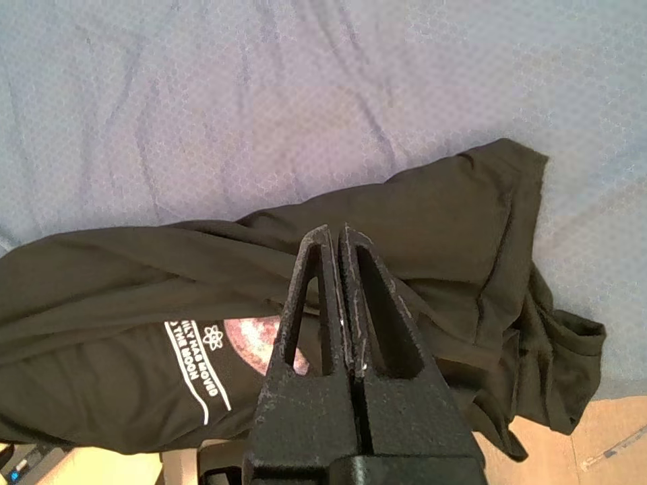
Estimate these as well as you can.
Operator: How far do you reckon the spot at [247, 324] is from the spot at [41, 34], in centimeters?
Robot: 33.3
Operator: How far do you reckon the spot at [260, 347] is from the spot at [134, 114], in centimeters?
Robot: 23.5
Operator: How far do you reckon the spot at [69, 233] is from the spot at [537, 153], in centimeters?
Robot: 40.1
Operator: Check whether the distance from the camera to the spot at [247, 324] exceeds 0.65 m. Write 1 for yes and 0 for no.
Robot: 0
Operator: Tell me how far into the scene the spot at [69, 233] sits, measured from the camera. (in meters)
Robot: 0.386
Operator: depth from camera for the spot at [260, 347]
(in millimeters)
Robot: 381
